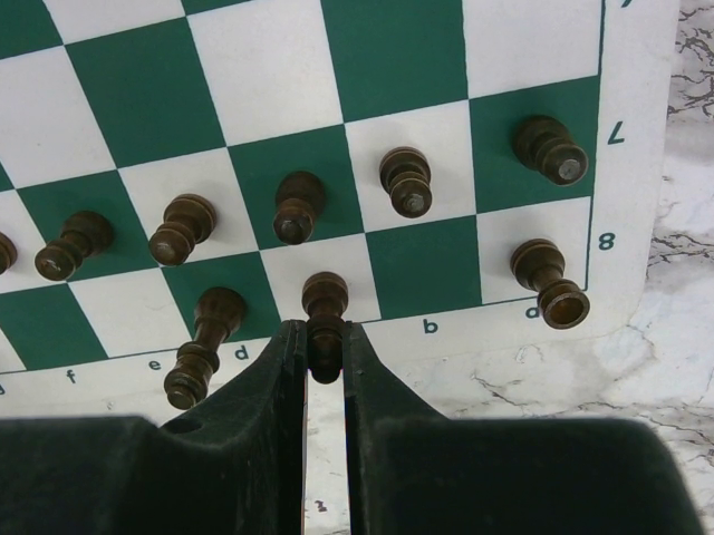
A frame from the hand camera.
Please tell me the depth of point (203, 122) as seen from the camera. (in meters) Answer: 0.145m.
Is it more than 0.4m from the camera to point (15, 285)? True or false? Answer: False
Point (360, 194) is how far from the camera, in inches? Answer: About 6.2in.
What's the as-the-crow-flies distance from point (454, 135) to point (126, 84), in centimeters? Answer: Just about 9.8cm.
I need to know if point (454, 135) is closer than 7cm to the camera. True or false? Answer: False
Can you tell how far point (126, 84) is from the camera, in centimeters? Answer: It's roughly 13.9cm from the lens.
